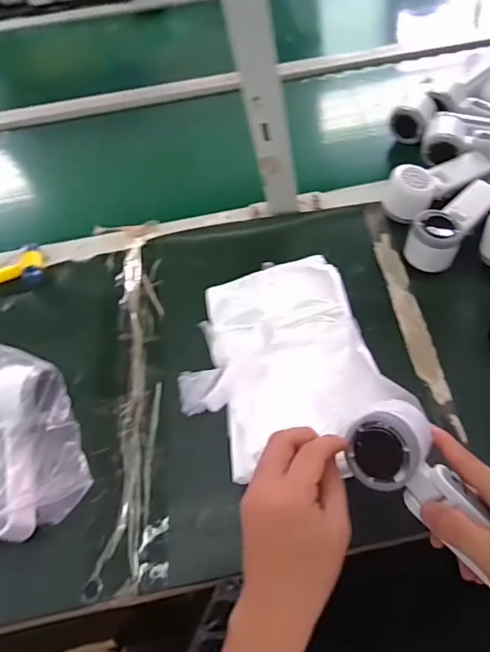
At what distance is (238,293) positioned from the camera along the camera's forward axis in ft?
1.779

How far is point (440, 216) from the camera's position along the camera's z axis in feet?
1.820

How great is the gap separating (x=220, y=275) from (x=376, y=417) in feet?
1.013

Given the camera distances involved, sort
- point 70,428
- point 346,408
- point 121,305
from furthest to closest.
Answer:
point 121,305, point 70,428, point 346,408

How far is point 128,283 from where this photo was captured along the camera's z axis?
2.149 feet

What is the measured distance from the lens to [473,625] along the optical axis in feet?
1.701

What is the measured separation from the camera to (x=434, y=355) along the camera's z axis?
0.520m

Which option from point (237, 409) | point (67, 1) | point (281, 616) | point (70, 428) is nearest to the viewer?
point (281, 616)

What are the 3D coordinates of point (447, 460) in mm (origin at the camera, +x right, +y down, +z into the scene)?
(160, 104, 378)

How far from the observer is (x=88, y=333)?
634 mm

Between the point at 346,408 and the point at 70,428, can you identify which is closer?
the point at 346,408

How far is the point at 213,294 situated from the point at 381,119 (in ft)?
1.347

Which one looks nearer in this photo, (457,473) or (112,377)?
(457,473)

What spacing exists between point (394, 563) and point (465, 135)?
0.562 meters

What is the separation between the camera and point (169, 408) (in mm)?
549

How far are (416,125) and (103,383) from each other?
54.0cm

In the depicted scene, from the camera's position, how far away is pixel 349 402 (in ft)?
1.354

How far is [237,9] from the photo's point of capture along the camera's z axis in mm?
439

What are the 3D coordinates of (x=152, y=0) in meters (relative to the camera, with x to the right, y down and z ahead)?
(-0.189, -0.695, 1.059)

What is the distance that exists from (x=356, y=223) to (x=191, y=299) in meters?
0.233

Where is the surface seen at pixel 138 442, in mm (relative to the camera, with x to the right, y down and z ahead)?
(-103, 116, 543)

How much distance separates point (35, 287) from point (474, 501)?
57.0cm

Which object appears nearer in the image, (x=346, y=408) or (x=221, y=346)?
(x=346, y=408)
